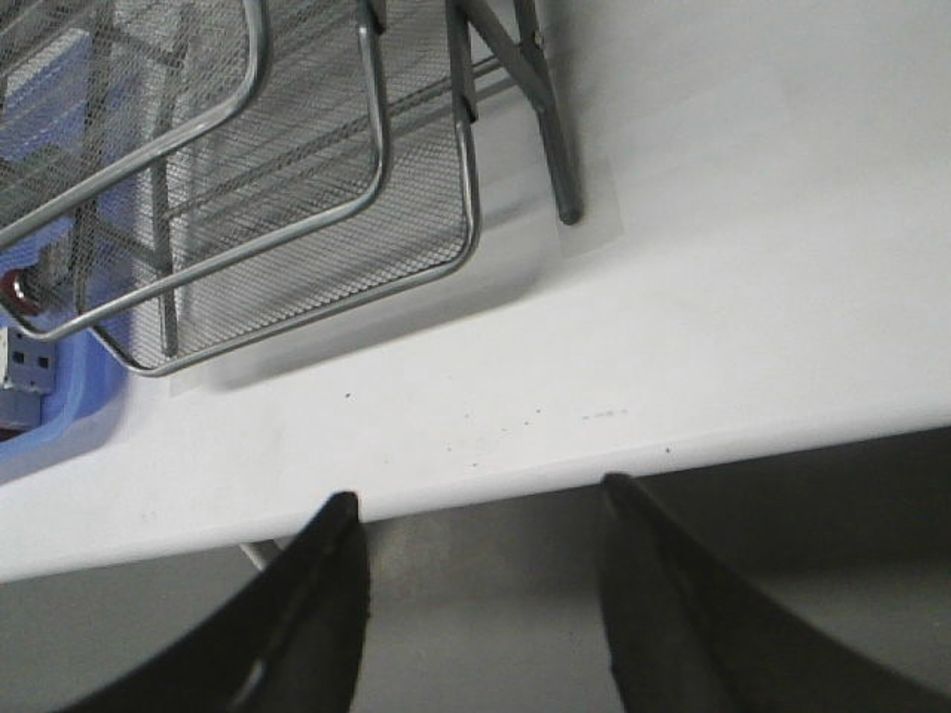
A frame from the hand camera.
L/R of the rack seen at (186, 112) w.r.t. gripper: left
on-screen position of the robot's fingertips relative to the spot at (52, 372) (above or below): below
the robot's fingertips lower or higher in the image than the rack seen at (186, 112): lower
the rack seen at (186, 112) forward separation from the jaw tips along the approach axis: 151 millimeters
